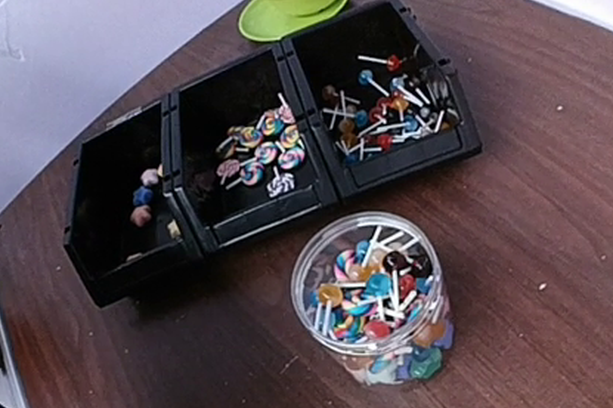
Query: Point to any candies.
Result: [367, 297]
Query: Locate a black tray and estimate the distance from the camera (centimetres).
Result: [130, 280], 41.9 centimeters
